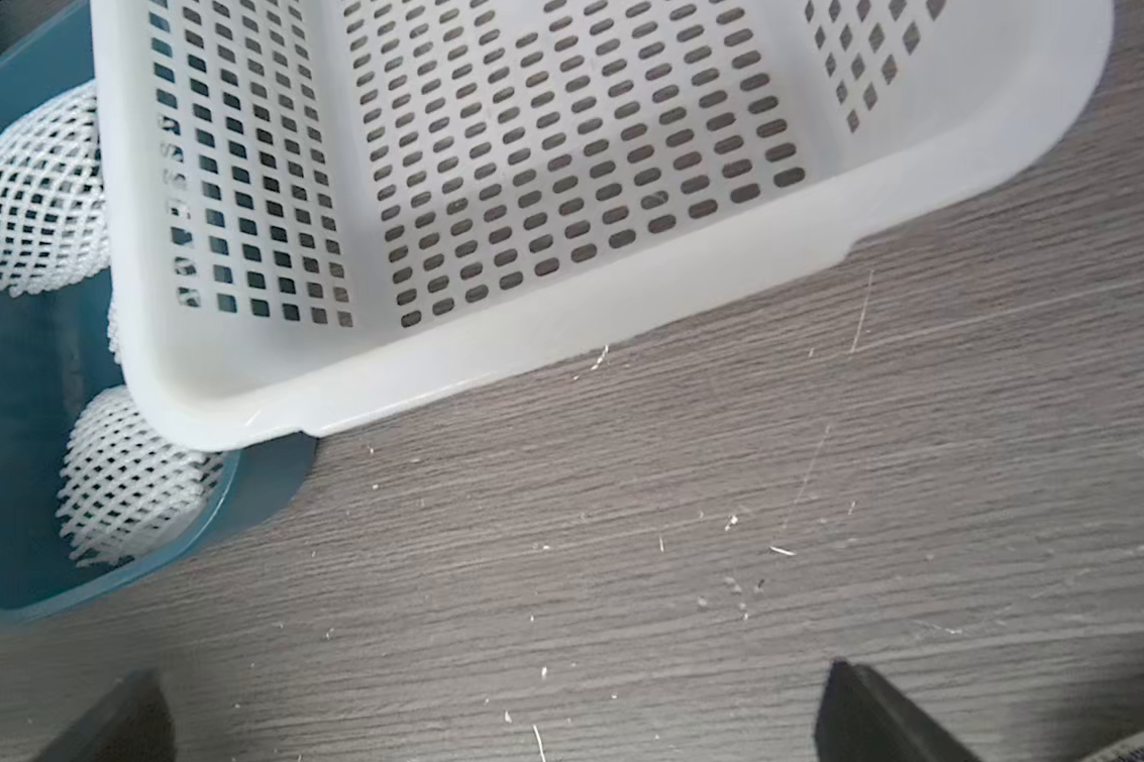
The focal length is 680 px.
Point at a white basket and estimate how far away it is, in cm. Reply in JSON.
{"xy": [502, 109], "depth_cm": 29.2}
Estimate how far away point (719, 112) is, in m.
0.258
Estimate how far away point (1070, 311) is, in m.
0.212
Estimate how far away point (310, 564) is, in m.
0.297
